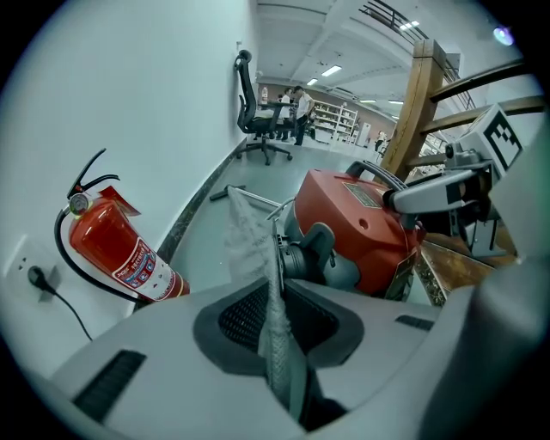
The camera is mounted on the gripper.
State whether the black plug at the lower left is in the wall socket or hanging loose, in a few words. Plugged into the socket
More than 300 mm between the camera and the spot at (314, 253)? no
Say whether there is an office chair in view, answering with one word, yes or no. Yes
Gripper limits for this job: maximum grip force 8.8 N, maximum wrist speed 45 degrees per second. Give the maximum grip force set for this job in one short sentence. The maximum grip force is 8.8 N.
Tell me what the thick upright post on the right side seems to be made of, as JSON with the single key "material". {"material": "wood"}
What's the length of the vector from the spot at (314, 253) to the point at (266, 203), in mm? ~631 mm
